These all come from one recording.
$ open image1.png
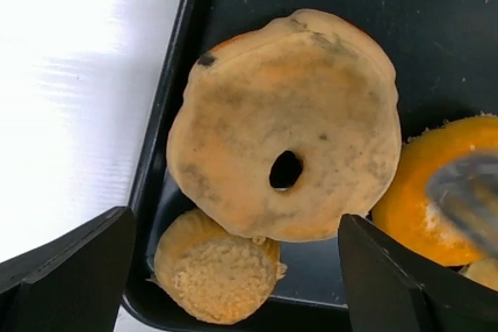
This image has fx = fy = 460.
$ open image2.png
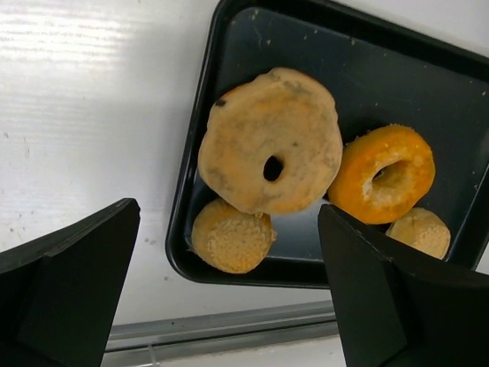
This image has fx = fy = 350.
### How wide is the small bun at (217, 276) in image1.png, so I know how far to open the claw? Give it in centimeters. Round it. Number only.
6

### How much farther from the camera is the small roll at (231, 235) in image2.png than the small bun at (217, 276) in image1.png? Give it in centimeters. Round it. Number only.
4

